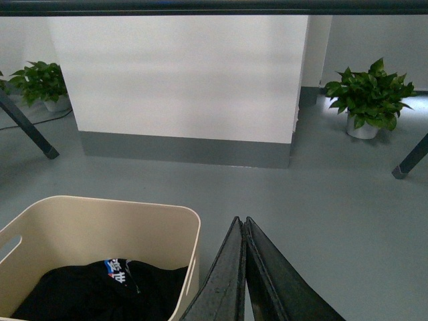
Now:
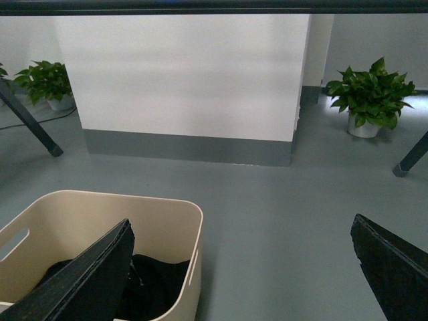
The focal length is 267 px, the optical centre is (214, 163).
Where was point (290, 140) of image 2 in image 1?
[289, 141]
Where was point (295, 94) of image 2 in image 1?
[294, 95]
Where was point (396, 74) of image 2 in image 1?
[395, 75]
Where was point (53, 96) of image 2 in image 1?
[49, 97]
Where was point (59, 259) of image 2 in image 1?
[54, 266]
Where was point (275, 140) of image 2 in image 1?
[273, 142]
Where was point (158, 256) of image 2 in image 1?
[155, 262]
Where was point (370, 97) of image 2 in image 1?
[369, 98]
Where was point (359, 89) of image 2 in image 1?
[358, 90]
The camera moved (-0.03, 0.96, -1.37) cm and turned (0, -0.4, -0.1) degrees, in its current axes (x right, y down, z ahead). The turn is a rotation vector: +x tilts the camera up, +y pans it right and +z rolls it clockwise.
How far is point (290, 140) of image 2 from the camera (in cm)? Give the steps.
In image 1: (289, 141)
Lens distortion: small
With the camera's turn undone = (289, 141) rotated by (0, 0.4, 0.1) degrees = (291, 141)
Parallax in x = 291 - 290 = 1 px, too small to triangulate
Depth by eye ≈ 104.8 cm
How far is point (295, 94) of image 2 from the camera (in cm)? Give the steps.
In image 1: (294, 95)
Lens distortion: small
With the camera's turn undone = (294, 95) rotated by (0, 0.4, 0.1) degrees = (296, 95)
Parallax in x = 296 - 295 = 1 px, too small to triangulate
Depth by eye ≈ 95.3 cm
